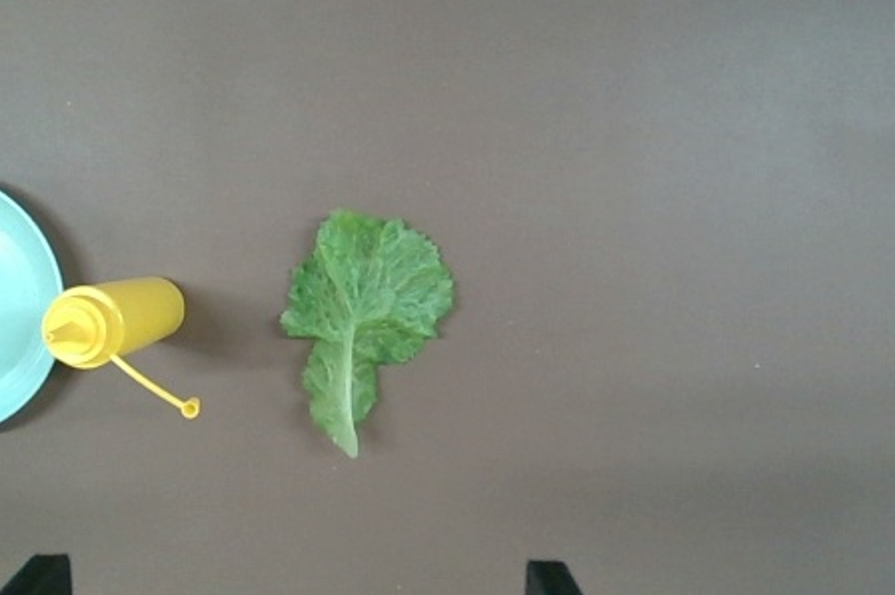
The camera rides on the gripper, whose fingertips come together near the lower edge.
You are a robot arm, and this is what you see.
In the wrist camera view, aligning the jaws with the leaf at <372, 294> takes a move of 2.6 centimetres right and 1.6 centimetres up.
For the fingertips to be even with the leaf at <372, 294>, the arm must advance 39.3 centimetres.
